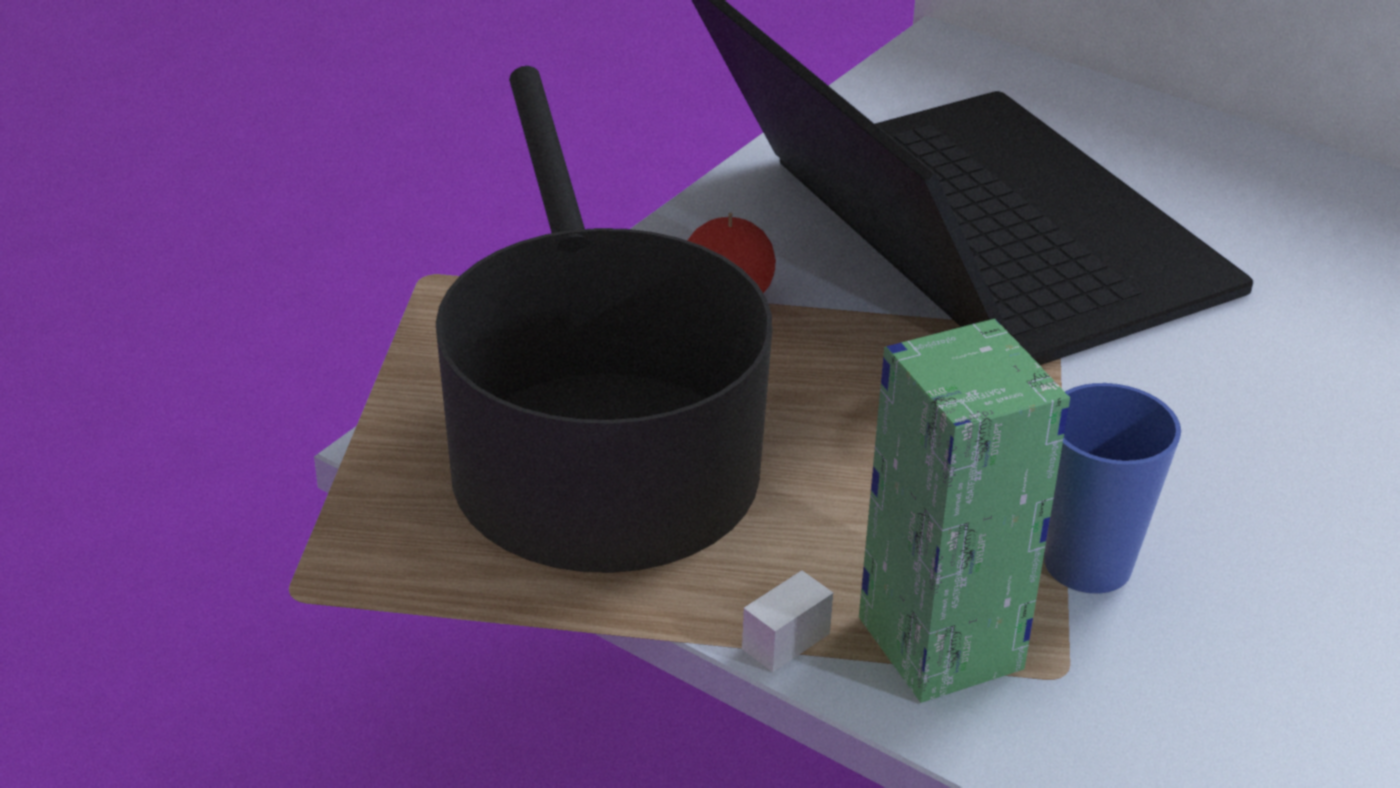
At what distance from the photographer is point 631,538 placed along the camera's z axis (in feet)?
3.852

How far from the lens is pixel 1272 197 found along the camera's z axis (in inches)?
60.69

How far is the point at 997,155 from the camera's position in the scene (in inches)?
61.36

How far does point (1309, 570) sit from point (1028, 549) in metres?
0.233

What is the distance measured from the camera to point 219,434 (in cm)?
233.5

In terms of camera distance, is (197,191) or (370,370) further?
(197,191)

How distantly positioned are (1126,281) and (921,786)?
0.486m

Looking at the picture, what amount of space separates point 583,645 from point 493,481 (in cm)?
92.4

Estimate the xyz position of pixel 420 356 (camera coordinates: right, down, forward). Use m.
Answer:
(-0.188, -0.025, 1.355)

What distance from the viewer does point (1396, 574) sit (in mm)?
1203

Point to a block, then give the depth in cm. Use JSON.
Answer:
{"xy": [787, 621], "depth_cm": 111.4}

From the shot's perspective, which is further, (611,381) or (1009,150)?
(1009,150)

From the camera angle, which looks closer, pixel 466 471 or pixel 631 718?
pixel 466 471

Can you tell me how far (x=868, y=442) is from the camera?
129.2cm

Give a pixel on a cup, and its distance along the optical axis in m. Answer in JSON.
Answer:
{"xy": [1107, 490], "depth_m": 1.125}

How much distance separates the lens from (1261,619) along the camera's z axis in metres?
1.170

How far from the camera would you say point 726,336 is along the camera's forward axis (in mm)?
1276

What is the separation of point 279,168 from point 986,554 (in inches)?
76.29

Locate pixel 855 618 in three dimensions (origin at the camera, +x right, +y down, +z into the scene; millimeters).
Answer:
(90, 130, 1163)
